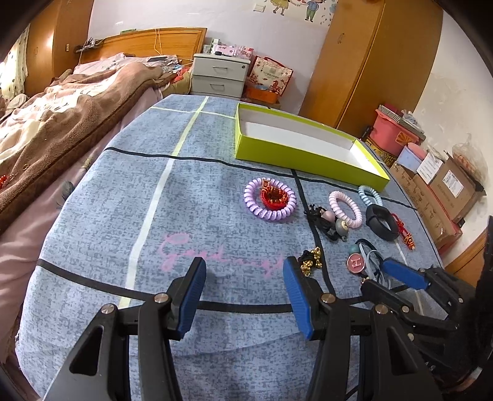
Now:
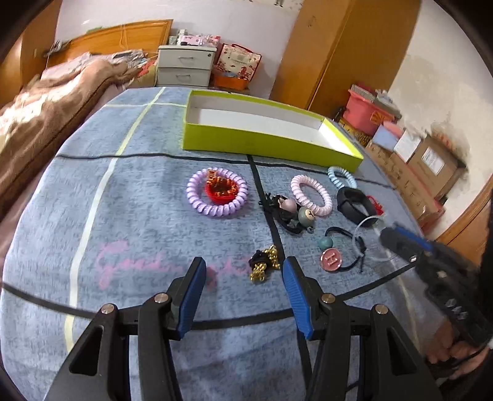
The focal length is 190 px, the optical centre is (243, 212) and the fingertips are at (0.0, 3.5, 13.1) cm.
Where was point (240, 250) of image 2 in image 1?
[289, 250]
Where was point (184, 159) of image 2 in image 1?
[238, 167]
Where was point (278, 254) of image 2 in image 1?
[321, 256]
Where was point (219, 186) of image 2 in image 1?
[271, 194]
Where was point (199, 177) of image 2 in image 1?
[255, 185]
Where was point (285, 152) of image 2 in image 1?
[322, 169]
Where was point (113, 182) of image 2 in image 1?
[173, 180]
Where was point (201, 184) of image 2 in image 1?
[255, 191]
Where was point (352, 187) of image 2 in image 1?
[379, 205]
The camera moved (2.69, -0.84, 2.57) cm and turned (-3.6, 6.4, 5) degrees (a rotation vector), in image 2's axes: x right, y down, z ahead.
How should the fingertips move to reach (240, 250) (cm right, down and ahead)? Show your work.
Match in image 1: (289, 250)
Lens distortion: too large to triangulate
Depth ≈ 14.0 cm
Right of the camera = (x - centre x) · depth / focal length = (240 - 243) · 14.0 / 190 = -0.2 cm
Down from the camera = (y - centre y) · depth / focal length = (250 - 212) · 14.0 / 190 = 2.8 cm
From the fingertips = (right, down, depth) - fingertips = (-0.2, 2.8, 14.0) - (0.0, 3.5, 13.1) = (-0.2, -0.7, 0.9) cm
Is that point where the fingertips would close? maybe
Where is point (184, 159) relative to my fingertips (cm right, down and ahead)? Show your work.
Match in image 1: (238, 167)
Lens distortion: too large to triangulate
Depth ≈ 19.0 cm
Right of the camera ≈ -6.3 cm
Down from the camera ≈ -5.6 cm
From the fingertips = (right, down, depth) - fingertips = (-6.3, -5.6, 19.0) - (0.0, 3.5, 13.1) = (-6.3, -9.1, 5.9) cm
Is that point where the fingertips would close? no
